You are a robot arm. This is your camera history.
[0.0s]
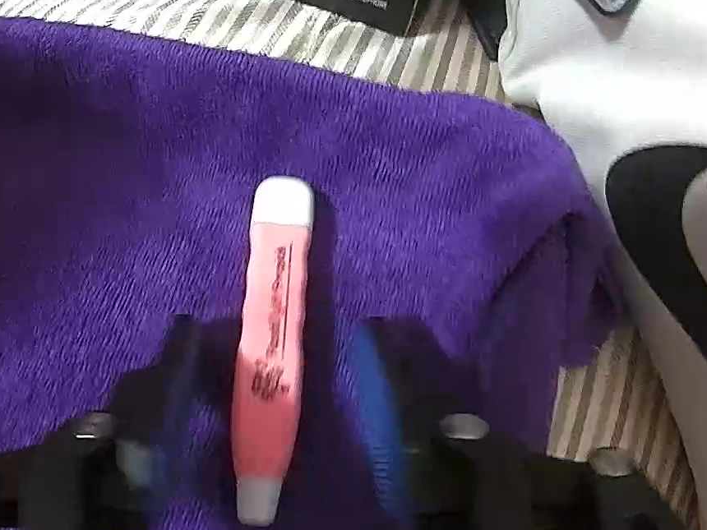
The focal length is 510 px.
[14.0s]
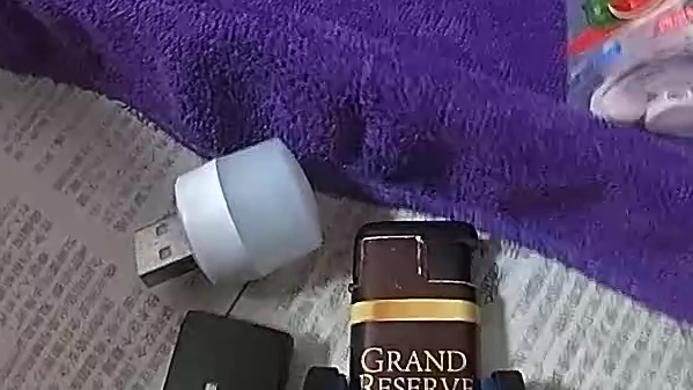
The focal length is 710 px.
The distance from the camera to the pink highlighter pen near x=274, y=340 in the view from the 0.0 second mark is 116 mm.
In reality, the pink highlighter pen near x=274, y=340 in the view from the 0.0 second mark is 15 mm wide.
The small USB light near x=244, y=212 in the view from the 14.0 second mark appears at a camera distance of 120 mm.
